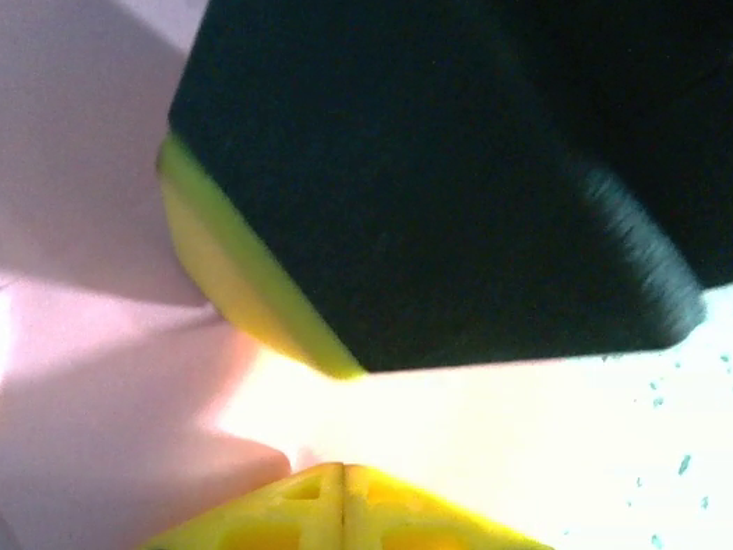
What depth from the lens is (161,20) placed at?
4.04 inches

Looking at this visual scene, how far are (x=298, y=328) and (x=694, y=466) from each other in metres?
0.104

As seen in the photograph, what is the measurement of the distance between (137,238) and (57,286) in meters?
0.015

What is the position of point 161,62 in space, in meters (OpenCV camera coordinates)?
(-0.038, -0.040, 0.101)

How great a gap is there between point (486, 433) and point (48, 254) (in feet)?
0.281

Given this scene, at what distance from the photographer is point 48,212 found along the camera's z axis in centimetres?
8.9

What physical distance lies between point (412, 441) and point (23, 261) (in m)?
0.075

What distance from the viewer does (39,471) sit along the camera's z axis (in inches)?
3.17

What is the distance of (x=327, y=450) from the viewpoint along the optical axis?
95 millimetres

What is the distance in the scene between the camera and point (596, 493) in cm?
11.1

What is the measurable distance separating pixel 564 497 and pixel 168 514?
0.248ft

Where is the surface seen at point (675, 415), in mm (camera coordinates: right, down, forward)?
(68, 31, 121)

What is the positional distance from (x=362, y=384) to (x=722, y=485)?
8.6cm

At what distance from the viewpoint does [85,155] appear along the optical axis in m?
0.093

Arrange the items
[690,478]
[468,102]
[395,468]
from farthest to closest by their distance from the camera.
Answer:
[690,478] → [395,468] → [468,102]

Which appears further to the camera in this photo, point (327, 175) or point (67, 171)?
point (67, 171)

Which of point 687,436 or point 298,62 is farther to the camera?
point 687,436

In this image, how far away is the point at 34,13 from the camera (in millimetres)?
95

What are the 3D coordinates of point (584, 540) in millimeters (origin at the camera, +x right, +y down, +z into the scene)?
(43, 53, 108)

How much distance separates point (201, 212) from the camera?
0.060m

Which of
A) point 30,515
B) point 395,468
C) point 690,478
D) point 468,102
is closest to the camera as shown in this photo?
point 468,102

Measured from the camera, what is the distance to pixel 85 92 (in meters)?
0.095

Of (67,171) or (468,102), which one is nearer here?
(468,102)
